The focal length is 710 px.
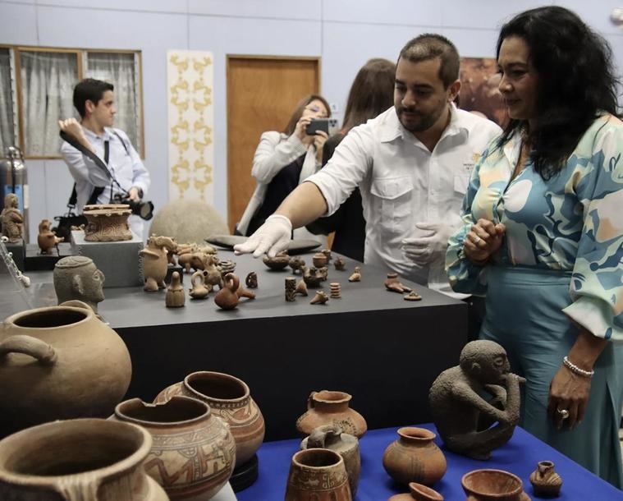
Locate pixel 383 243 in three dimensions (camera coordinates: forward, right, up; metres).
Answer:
(3.03, 0.31, 0.03)

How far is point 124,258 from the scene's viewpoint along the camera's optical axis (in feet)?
7.92

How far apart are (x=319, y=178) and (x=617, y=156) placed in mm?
1173

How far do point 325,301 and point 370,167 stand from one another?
0.96 meters

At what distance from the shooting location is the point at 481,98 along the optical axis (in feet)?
26.3

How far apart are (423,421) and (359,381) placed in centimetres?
28

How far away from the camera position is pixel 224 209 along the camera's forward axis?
7352mm

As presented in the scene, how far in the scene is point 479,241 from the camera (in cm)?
216

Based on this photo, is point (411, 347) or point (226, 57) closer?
point (411, 347)

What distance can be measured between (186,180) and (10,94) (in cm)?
180

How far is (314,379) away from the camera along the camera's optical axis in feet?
6.95

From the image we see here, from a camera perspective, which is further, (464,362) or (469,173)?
(469,173)

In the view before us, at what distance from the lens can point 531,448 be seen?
1.93 m

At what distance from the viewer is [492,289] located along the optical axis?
2.24m

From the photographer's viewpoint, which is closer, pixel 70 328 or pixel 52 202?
pixel 70 328

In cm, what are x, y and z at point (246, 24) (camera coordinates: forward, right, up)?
(708, -65, 226)

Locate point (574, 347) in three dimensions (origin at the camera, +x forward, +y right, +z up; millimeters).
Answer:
(2014, 746, -276)

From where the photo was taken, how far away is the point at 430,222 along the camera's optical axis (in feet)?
9.52

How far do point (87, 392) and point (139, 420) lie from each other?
14 cm

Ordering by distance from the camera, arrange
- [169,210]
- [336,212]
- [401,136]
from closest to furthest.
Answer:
[401,136] → [336,212] → [169,210]

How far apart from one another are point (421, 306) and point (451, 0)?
20.8 ft

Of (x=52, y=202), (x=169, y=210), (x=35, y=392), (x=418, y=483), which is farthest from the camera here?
(x=52, y=202)

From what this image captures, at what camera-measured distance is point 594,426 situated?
2086mm
